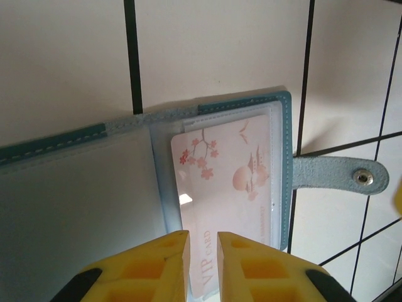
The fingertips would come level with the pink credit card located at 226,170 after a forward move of 4 centimeters.
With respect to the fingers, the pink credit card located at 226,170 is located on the right.
